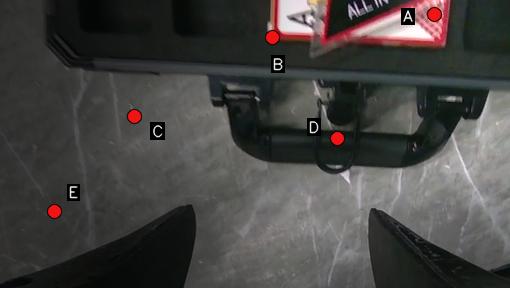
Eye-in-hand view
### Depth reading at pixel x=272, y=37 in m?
0.202 m

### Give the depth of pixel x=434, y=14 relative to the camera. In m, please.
0.189 m

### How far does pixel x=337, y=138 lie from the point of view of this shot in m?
0.242 m

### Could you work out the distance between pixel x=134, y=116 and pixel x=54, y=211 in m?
0.096 m

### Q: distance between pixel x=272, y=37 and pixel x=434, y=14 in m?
0.084 m

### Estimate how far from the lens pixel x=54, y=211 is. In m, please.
0.293 m

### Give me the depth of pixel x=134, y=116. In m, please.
0.277 m

